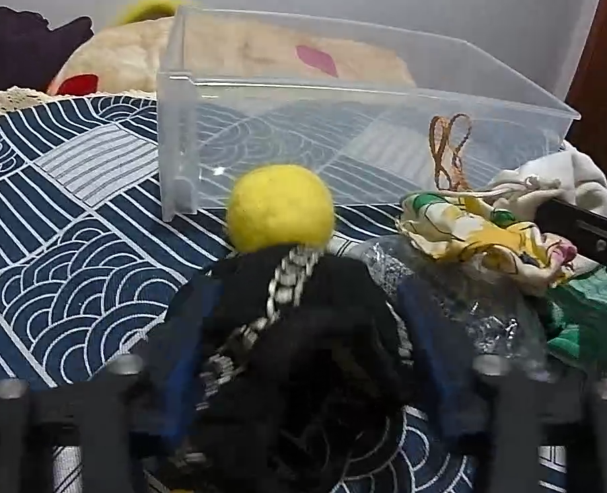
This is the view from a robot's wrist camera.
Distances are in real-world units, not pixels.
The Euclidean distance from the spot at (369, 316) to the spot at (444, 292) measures 2.2 inches.
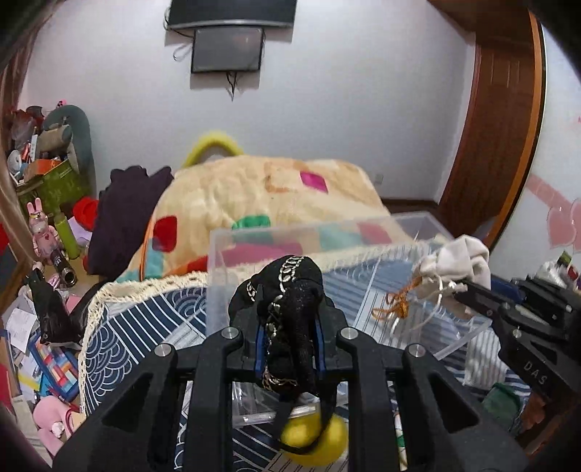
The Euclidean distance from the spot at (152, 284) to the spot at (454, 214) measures 93.0 inches.
